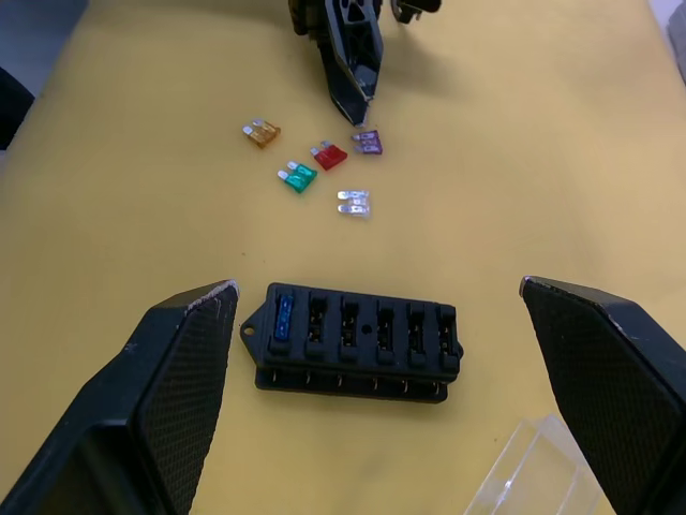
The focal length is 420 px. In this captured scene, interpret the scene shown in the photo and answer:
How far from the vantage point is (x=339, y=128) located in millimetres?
276

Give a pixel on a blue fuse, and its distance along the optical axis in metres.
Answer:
(284, 318), 0.184 metres

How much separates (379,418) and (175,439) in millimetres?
154

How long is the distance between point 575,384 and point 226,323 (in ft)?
0.246

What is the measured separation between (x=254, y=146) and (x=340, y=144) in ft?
0.178

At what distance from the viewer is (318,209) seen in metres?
0.246

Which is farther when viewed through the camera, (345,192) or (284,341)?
(345,192)

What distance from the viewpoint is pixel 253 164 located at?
0.251 m

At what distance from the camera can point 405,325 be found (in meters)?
0.195

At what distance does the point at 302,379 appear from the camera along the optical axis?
0.193 m

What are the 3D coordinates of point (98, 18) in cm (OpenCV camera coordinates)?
(-17.1, -16.4, 29.1)

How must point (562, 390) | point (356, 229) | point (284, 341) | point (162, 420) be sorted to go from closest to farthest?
point (162, 420) → point (562, 390) → point (284, 341) → point (356, 229)

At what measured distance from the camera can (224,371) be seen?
0.095 meters

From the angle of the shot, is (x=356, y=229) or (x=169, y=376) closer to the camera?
(x=169, y=376)

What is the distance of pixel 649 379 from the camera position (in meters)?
0.061

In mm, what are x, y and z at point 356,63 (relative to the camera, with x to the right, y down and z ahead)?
(9, -120, 266)

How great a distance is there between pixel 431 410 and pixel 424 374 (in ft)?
0.108

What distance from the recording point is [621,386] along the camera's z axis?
68 millimetres
